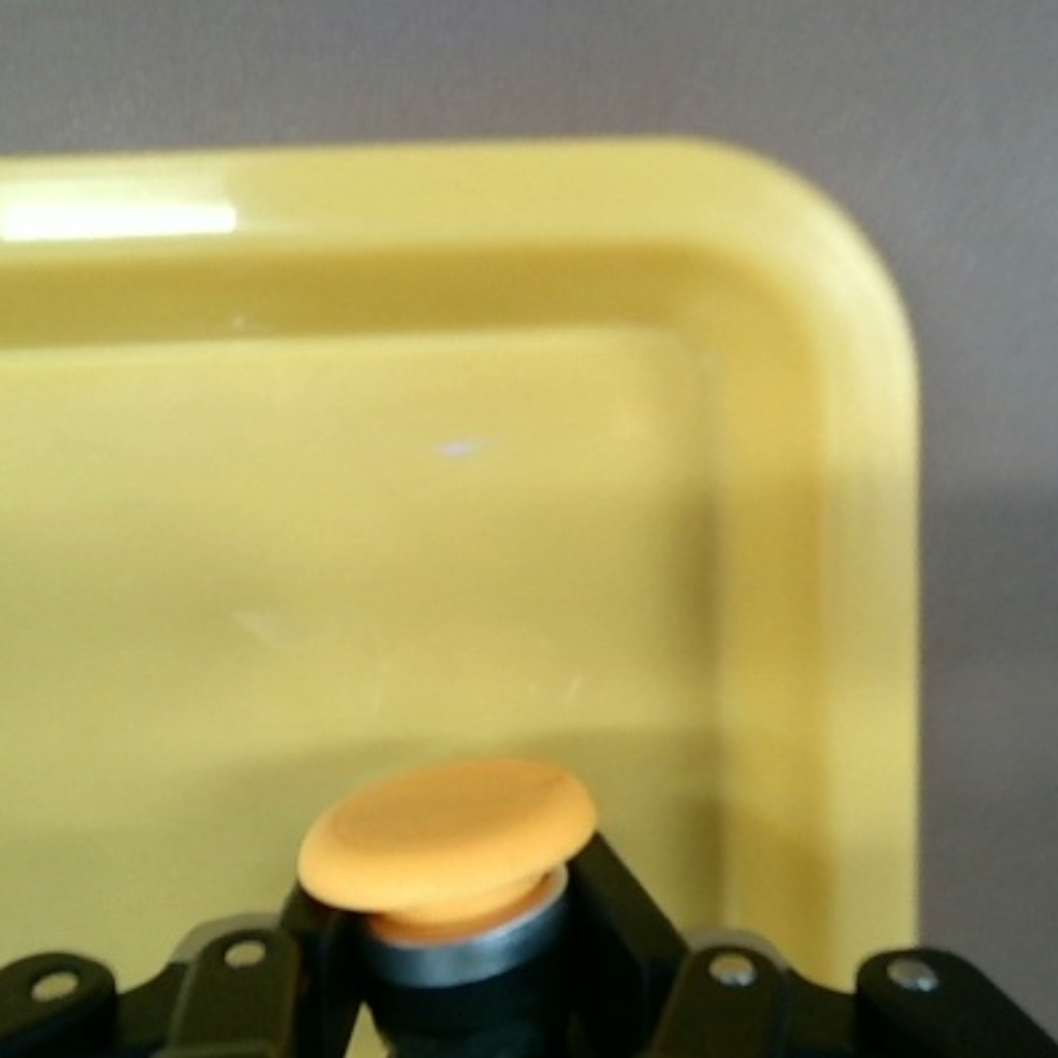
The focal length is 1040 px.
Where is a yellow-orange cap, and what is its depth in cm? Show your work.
Location: (440, 850)
Opposite edges: (298, 872), (592, 826)
Size in pixels = √((592 − 298)² + (872 − 826)²) = 298 px
Actual size ≈ 3.8 cm
Distance from the camera = focal length × actual size ÷ size in pixels = 1040 × 3.8 ÷ 298 = 13.3 cm
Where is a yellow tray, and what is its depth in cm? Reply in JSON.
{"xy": [148, 502], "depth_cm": 17.2}
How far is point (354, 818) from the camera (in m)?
0.14
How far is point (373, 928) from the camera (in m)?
0.13
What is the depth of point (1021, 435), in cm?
18.0
